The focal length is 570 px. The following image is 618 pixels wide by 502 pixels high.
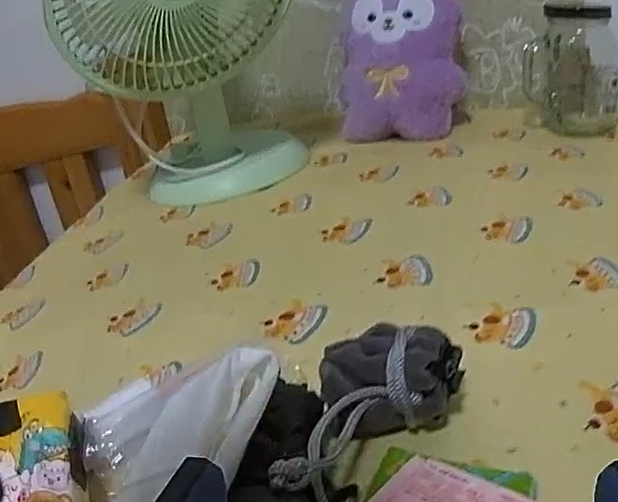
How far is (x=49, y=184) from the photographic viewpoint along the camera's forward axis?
84.4cm

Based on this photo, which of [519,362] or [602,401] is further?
[519,362]

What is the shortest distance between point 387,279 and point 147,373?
0.501ft

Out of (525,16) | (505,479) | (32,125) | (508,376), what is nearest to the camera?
(505,479)

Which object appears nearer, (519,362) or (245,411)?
(245,411)

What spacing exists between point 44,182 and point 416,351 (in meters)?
0.817

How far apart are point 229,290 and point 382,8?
36.9cm

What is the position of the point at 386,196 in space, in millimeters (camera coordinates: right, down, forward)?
(63, -45, 460)

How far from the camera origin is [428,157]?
1.736 ft

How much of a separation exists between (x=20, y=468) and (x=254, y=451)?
11.0 centimetres

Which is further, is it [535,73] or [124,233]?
[535,73]

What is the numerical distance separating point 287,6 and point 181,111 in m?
0.337

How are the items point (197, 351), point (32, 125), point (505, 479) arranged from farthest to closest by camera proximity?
point (32, 125)
point (197, 351)
point (505, 479)

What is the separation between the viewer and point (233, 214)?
19.18 inches

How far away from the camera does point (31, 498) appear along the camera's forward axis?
0.625ft

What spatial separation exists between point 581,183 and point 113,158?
64.8cm

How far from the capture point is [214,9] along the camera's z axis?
431 mm

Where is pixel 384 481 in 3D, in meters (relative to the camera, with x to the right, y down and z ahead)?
(0.024, 0.077, 0.177)

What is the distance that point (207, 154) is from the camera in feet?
1.890

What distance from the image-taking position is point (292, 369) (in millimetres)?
284

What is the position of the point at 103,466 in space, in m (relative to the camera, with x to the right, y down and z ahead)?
(-0.099, 0.095, 0.236)

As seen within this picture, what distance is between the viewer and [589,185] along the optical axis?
1.378 ft

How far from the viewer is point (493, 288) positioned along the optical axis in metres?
0.313
